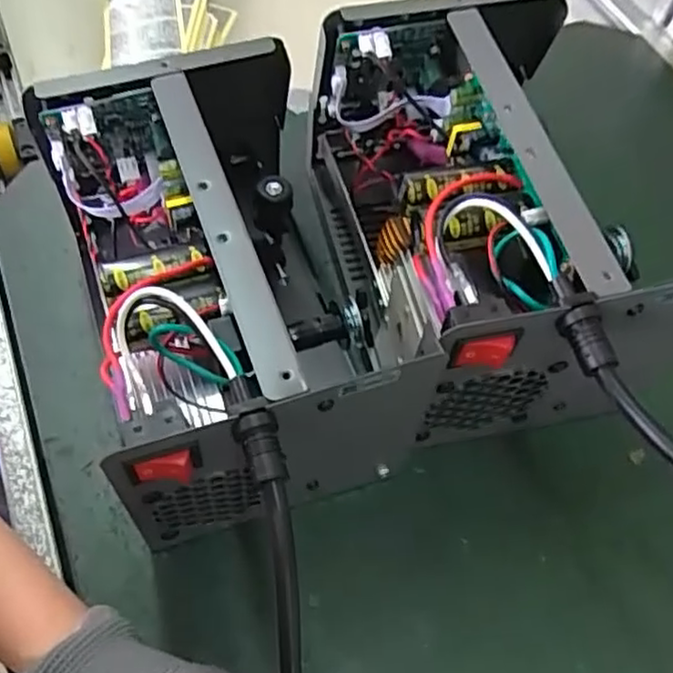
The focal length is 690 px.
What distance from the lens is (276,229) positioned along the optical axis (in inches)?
17.78

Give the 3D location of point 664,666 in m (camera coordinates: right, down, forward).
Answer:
(0.176, 0.181, 0.378)

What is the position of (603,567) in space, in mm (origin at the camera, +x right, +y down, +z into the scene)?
(153, 136, 404)

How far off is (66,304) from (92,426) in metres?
0.107

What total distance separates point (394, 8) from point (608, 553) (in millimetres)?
345

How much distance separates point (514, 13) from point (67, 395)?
0.366 m

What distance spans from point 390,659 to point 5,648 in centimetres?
20.1

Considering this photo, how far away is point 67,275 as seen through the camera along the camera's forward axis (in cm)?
48.8

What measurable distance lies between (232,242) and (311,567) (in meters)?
0.193

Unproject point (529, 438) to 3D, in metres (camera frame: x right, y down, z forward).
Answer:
(0.116, 0.065, 0.431)

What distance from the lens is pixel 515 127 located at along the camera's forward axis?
0.385 m

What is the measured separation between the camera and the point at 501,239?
35.3cm

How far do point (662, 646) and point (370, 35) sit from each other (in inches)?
15.23

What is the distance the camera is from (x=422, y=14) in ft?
1.405

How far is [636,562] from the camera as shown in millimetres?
407

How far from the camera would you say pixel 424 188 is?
0.375m

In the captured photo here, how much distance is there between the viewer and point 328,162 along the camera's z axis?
1.751ft

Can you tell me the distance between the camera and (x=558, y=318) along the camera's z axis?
316 millimetres
